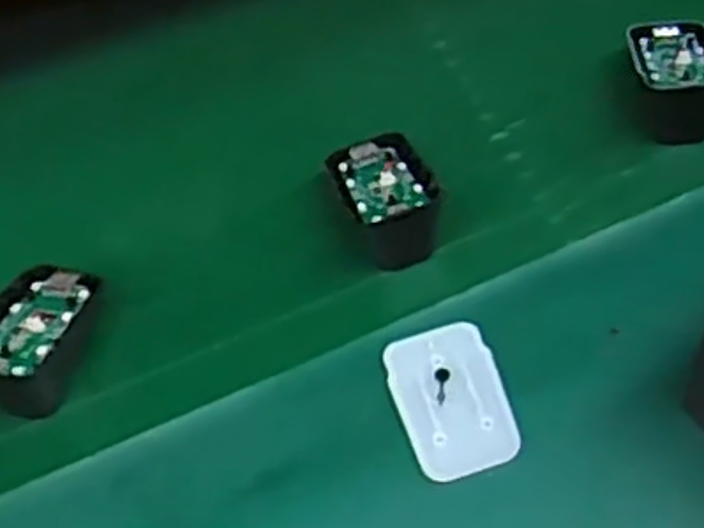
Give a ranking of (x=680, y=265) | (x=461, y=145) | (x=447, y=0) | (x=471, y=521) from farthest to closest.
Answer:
(x=447, y=0) → (x=461, y=145) → (x=680, y=265) → (x=471, y=521)

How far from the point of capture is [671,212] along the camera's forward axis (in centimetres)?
46.6

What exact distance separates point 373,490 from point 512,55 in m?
0.261

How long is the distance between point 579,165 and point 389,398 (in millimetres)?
165

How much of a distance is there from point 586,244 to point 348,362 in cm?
12.6

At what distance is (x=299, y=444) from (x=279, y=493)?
0.073 ft

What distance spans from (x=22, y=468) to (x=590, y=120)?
321mm

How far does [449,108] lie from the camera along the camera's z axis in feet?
1.732

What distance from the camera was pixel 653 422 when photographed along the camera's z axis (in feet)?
1.338

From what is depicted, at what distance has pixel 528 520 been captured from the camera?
39.3 centimetres

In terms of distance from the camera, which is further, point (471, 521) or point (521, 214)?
point (521, 214)

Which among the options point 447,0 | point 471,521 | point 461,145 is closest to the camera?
point 471,521

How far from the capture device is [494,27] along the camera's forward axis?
1.843 feet

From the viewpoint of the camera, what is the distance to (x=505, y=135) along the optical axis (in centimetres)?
51.8

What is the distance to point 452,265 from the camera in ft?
1.540

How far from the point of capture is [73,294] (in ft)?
1.545

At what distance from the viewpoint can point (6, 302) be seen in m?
0.467

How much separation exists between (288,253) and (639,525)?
20.5 cm

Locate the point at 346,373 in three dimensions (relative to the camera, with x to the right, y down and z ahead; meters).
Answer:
(-0.002, 0.048, 0.445)

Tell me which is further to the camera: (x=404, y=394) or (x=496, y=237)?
(x=496, y=237)

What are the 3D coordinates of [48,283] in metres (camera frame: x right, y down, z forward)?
(-0.139, 0.009, 0.475)

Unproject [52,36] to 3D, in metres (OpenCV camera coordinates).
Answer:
(-0.181, -0.138, 0.622)

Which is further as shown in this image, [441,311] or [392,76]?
[392,76]
